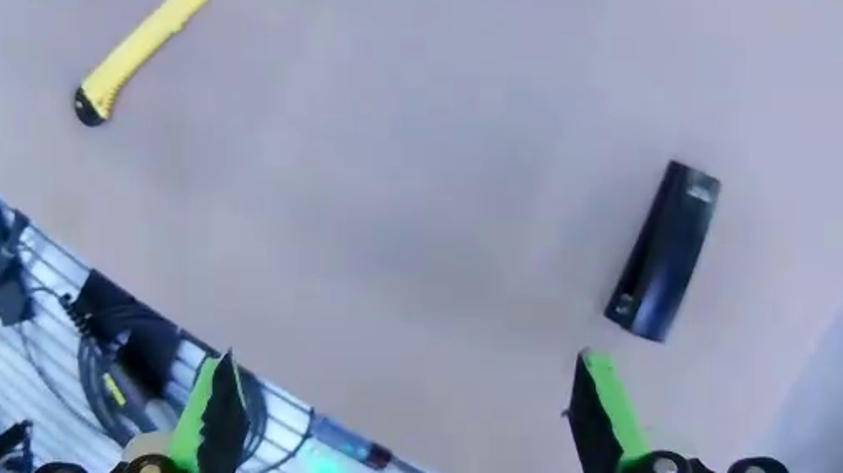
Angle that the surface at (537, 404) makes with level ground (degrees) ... 0°
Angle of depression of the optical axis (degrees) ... 77°
